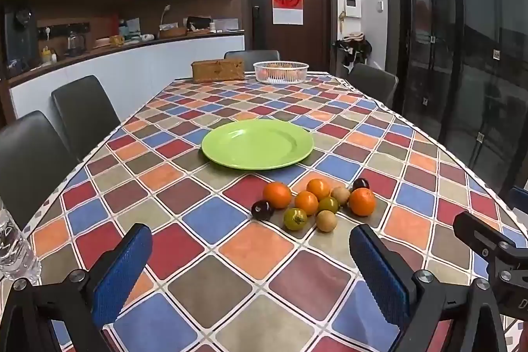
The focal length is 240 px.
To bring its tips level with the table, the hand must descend 5.2 in.
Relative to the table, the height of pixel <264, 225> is 0.0 in.
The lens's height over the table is 8.9 in.
